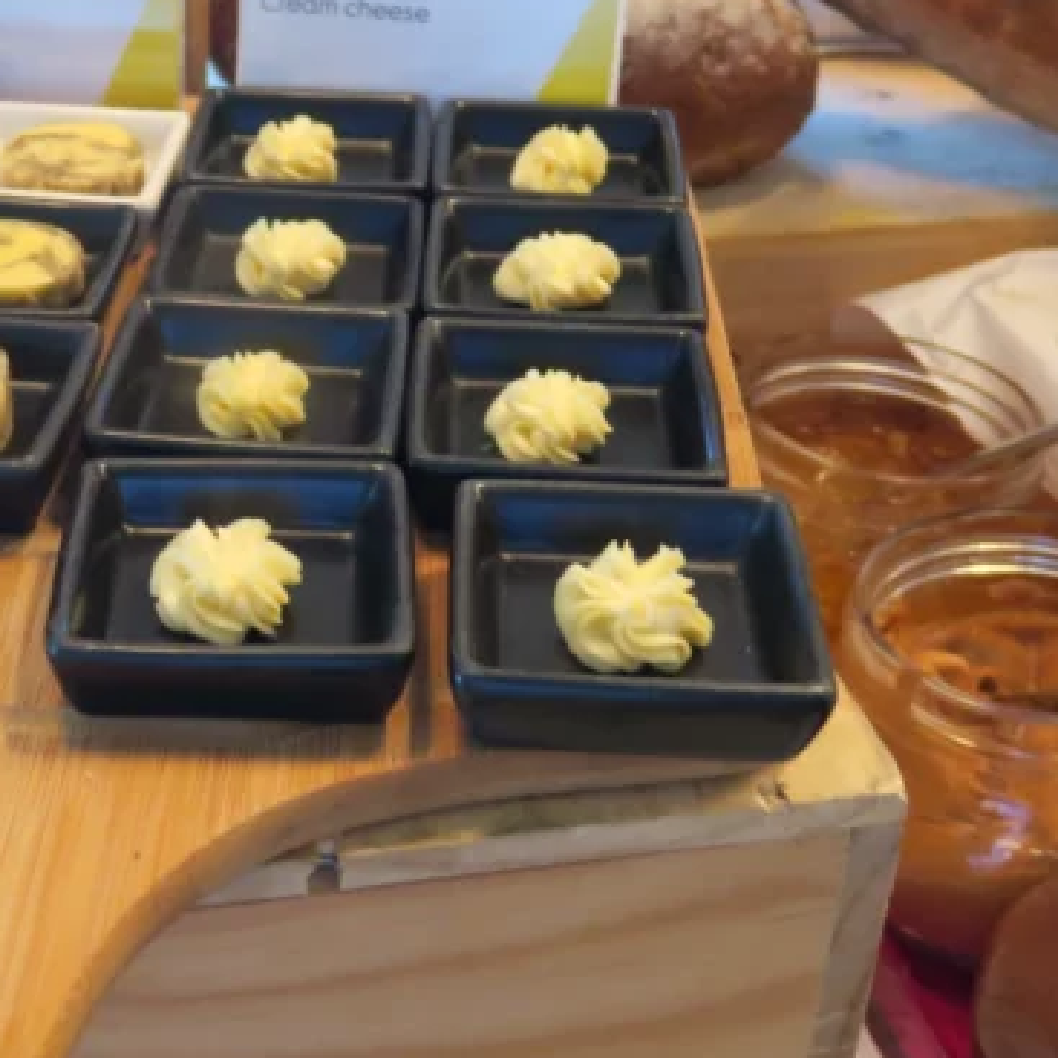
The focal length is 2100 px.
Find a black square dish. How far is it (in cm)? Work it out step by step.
Position in the image: (252, 673)
Opposite edges: (50, 601), (413, 586)
Apparent span = sqrt((413 - 50)^2 + (601 - 586)^2) = 363 px
Actual span ≈ 7.2 cm
Depth = focal length * actual span / apparent span = 2100 * 7.2 / 363 = 41.7 cm
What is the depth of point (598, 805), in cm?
39.0
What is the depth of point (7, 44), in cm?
59.8
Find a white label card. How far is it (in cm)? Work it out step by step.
Position in the image: (430, 7)
Opposite edges: (240, 1), (621, 15)
Apparent span = sqrt((621 - 240)^2 + (15 - 1)^2) = 381 px
Actual span ≈ 10.6 cm
Depth = focal length * actual span / apparent span = 2100 * 10.6 / 381 = 58.4 cm
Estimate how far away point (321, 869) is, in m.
0.386
